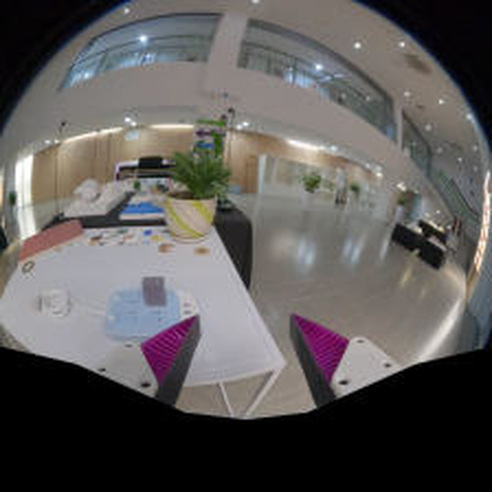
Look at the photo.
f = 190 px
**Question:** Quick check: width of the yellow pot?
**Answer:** 153 mm.

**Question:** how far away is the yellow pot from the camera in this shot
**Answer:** 529 mm.

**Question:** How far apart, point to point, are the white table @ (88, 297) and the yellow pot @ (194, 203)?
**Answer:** 383 mm.

